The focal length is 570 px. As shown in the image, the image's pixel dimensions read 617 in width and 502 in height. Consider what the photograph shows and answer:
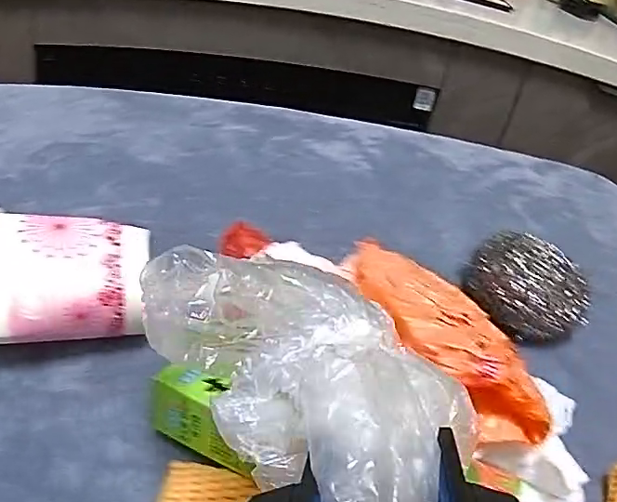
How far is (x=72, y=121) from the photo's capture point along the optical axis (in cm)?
43.1

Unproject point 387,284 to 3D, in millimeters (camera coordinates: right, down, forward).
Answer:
(36, 15, 258)

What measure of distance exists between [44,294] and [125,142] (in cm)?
21.3

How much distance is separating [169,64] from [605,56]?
639 mm

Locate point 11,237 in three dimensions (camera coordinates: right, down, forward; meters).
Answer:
(-0.137, -0.008, 0.238)

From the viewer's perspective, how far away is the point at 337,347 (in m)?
0.126

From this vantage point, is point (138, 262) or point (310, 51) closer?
point (138, 262)

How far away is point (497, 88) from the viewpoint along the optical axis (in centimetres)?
78.9

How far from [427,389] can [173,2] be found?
71.0cm

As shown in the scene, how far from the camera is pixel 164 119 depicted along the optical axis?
45.6 centimetres

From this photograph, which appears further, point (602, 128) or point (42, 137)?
point (602, 128)

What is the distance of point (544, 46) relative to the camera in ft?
2.407

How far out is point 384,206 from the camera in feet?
1.343

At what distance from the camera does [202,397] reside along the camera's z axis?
0.213m

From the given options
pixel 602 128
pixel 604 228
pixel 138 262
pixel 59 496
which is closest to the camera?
pixel 59 496

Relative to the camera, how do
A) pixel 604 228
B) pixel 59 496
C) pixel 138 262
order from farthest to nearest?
1. pixel 604 228
2. pixel 138 262
3. pixel 59 496

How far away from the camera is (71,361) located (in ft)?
0.842

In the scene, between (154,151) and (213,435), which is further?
(154,151)

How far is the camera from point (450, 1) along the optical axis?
75.3 cm

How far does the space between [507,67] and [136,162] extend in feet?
1.928

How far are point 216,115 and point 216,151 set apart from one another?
0.060 meters

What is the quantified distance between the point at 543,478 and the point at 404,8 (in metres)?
0.639

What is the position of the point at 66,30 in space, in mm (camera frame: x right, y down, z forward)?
(-341, -307, 703)
